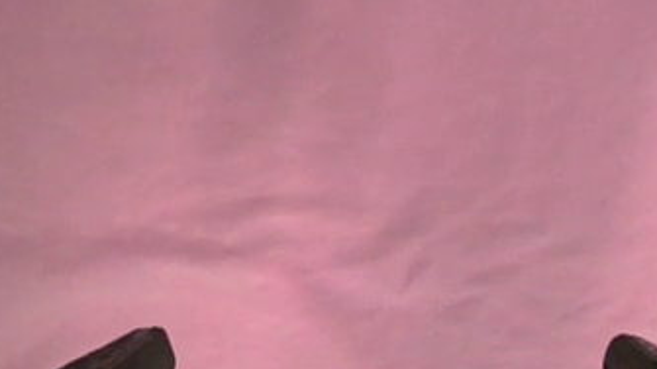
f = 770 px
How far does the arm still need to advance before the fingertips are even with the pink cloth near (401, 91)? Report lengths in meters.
0.129m

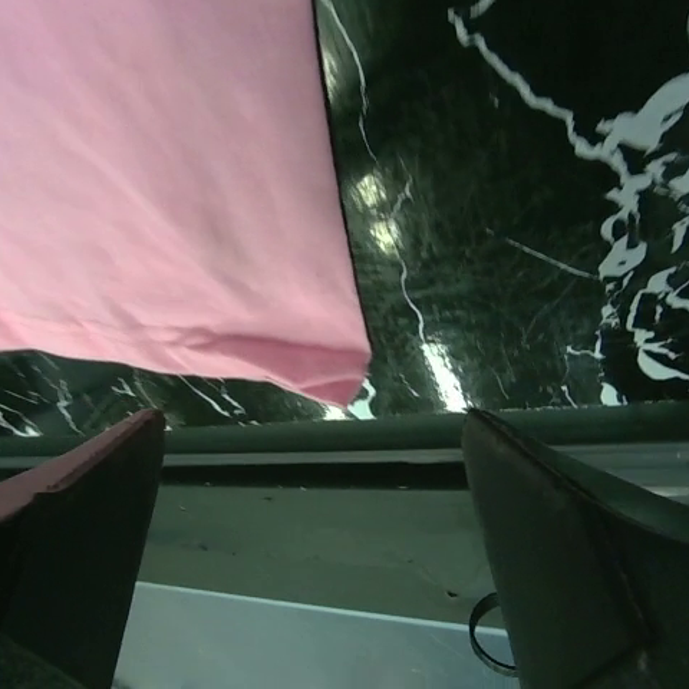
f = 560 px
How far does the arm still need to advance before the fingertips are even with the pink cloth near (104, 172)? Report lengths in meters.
0.071m

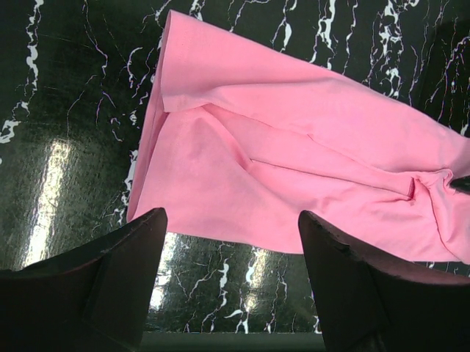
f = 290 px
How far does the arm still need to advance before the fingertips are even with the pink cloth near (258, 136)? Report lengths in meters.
0.168m

